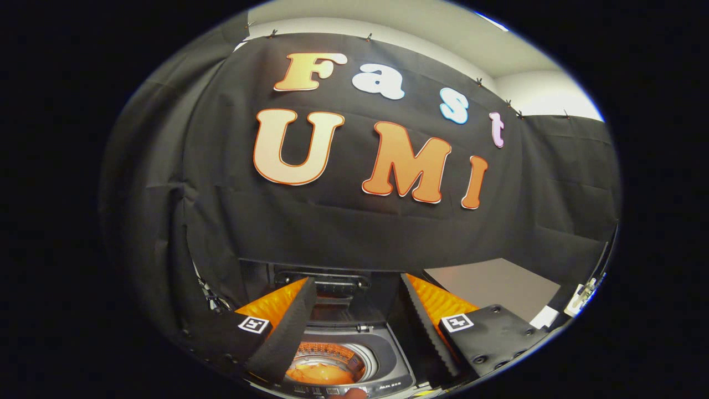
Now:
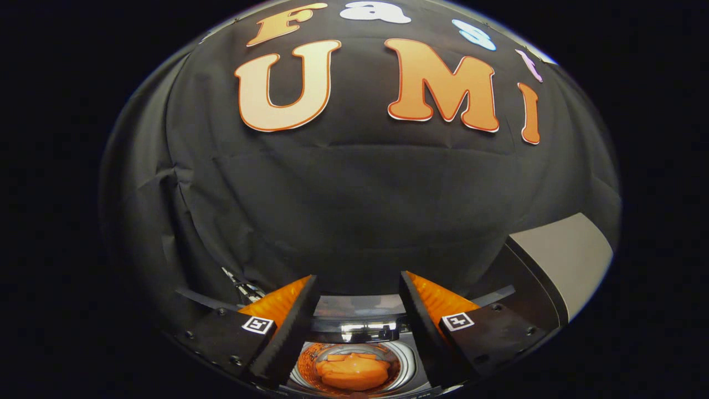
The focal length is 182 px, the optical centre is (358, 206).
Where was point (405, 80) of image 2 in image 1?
[379, 162]
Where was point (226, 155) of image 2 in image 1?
[231, 188]
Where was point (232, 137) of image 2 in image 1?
[241, 174]
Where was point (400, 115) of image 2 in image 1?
[369, 190]
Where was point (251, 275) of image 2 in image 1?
[225, 291]
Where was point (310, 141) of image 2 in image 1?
[303, 198]
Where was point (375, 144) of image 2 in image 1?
[348, 207]
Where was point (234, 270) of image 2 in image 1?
[211, 284]
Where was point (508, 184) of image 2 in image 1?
[445, 241]
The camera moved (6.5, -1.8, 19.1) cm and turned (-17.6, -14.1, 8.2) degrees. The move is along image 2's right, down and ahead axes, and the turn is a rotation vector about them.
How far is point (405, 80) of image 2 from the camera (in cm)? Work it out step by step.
Match in image 1: (379, 162)
Lens distortion: too large to triangulate
Depth by eye: about 34.3 cm
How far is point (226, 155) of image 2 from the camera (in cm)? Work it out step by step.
Match in image 1: (231, 188)
Lens distortion: too large to triangulate
Depth by eye: about 45.7 cm
